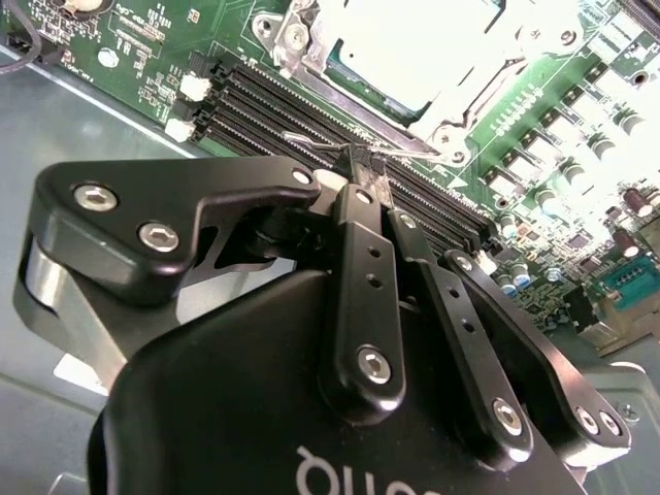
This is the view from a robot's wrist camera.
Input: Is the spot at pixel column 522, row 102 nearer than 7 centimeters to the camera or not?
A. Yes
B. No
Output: B
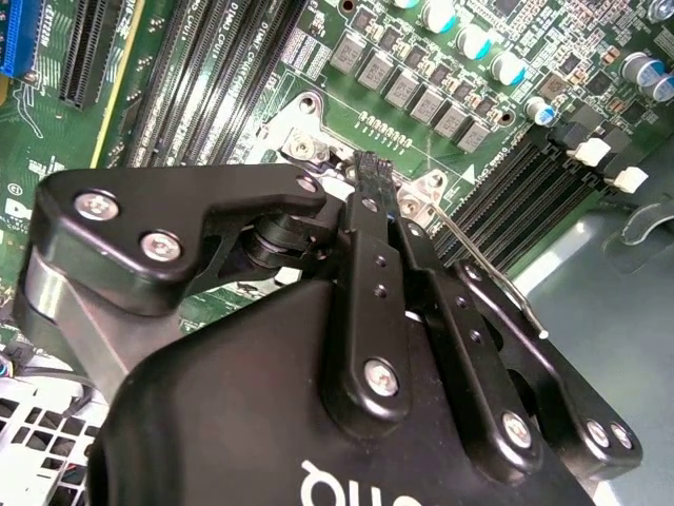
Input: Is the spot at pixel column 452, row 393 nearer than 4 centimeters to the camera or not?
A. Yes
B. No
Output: B
